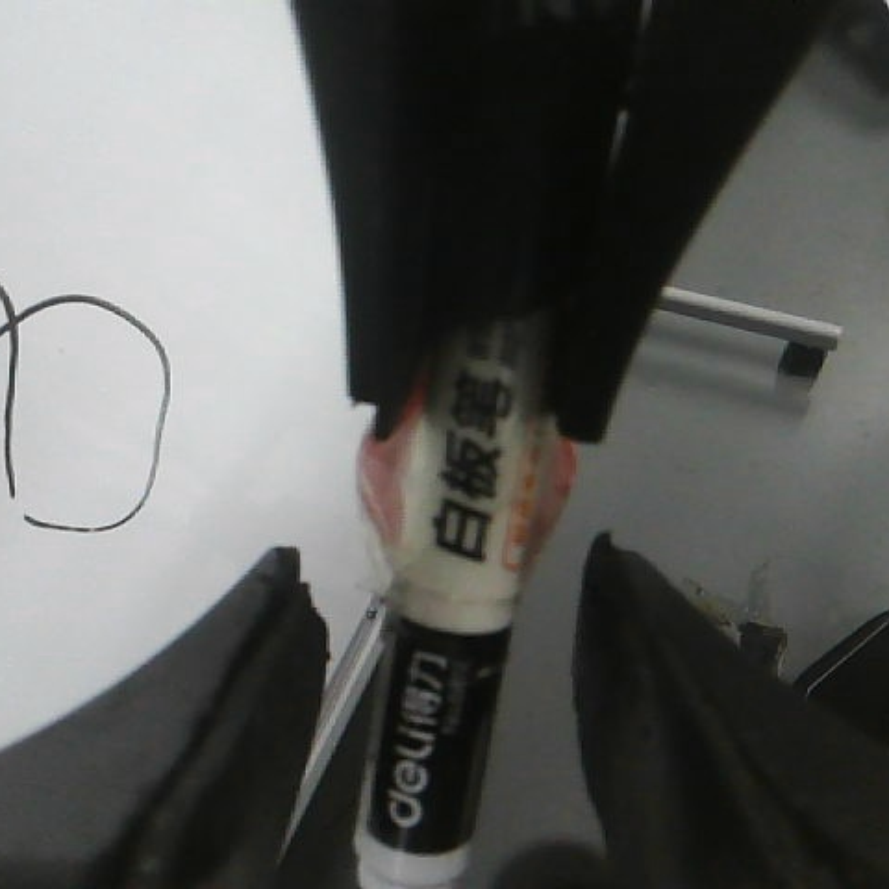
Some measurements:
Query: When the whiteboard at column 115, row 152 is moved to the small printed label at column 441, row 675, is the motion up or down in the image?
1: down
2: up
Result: 1
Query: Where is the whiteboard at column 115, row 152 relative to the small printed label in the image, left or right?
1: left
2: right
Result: 1
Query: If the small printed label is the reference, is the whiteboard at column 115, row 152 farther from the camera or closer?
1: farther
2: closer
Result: 1
